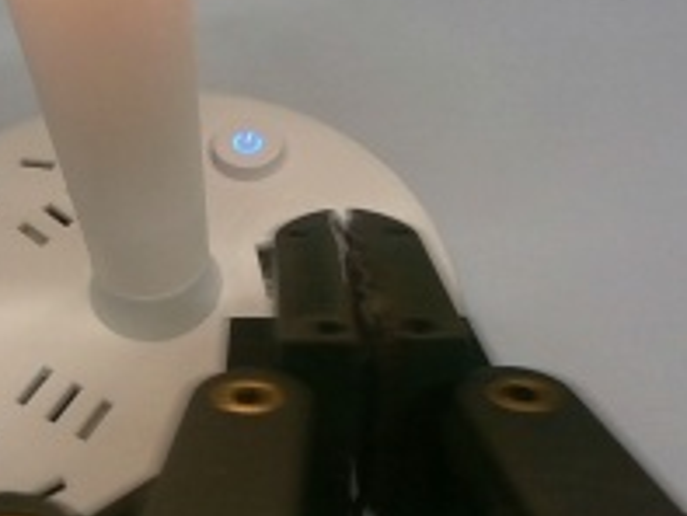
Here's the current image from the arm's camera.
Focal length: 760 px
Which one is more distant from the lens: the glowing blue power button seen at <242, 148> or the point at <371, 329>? The glowing blue power button seen at <242, 148>
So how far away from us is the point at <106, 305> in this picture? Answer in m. 0.130 metres
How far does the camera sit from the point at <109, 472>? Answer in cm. 11.8 centimetres
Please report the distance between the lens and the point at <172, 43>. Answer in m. 0.089 metres
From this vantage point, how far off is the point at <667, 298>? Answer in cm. 18.9 centimetres
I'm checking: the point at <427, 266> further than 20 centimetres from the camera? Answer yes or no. No
